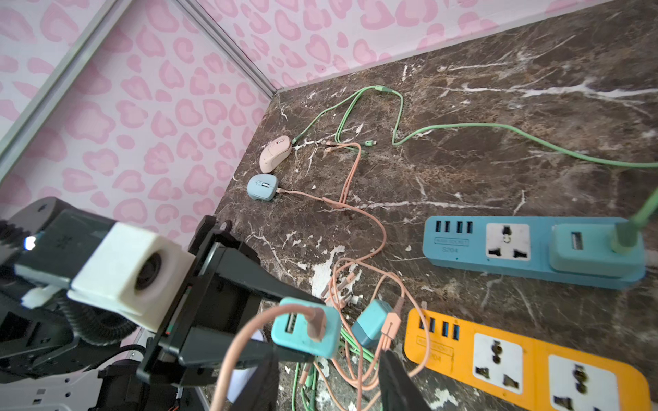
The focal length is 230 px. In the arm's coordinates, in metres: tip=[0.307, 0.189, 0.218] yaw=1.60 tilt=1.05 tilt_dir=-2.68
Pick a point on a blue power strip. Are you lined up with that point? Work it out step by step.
Blue power strip: pixel (492, 244)
Spot straight below the gripper: (435, 329)
Error right in the picture ≈ 0.066 m
Error up in the picture ≈ 0.072 m
Picture right, in the arm's axes = (cos(yaw), sin(yaw)) = (cos(1.60), sin(1.60)) = (-0.029, 1.000)
Picture up, in the arm's axes = (-sin(yaw), cos(yaw)) = (-1.000, -0.029)
Move = error right · picture right + error up · picture up = 0.066 · (-0.029, 1.000) + 0.072 · (-1.000, -0.029) = (-0.074, 0.064) m
Goal = tip + move = (0.307, 0.189) + (-0.074, 0.064) = (0.233, 0.253) m
Length of the move = √((-0.074)² + 0.064²) = 0.098 m
Lined up (within 0.02 m)? 0.098 ≥ 0.02, so no
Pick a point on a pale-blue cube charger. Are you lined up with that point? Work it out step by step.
Pale-blue cube charger: pixel (293, 338)
Spot straight below the gripper: (435, 329)
Error right in the picture ≈ -0.044 m
Error up in the picture ≈ -0.004 m
Picture right, in the arm's axes = (cos(yaw), sin(yaw)) = (cos(1.60), sin(1.60)) = (-0.029, 1.000)
Picture up, in the arm's axes = (-sin(yaw), cos(yaw)) = (-1.000, -0.029)
Move = error right · picture right + error up · picture up = -0.044 · (-0.029, 1.000) + (-0.004) · (-1.000, -0.029) = (0.005, -0.044) m
Goal = tip + move = (0.307, 0.189) + (0.005, -0.044) = (0.312, 0.145) m
Length of the move = √(0.005² + (-0.044)²) = 0.044 m
Lined up (within 0.02 m)? 0.044 ≥ 0.02, so no
